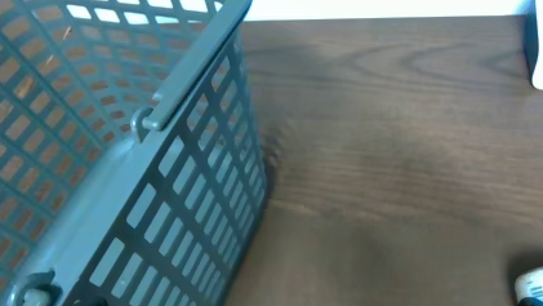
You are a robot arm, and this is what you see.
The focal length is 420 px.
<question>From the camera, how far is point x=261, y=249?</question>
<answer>Estimated at 475 mm.</answer>
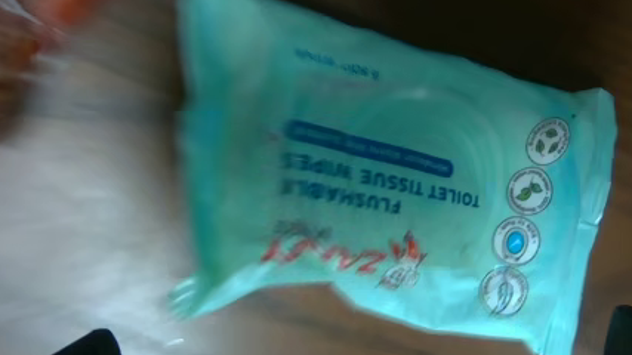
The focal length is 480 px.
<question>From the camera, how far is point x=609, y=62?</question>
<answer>Estimated at 154 mm.</answer>
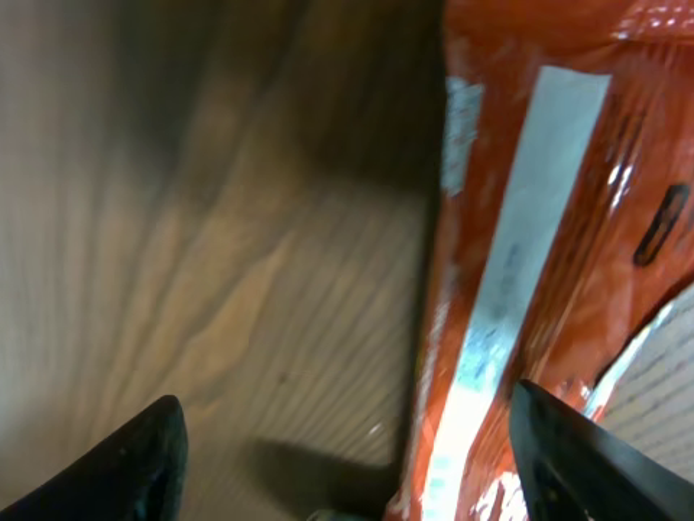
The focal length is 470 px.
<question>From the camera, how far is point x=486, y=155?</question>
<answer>Estimated at 90 mm.</answer>
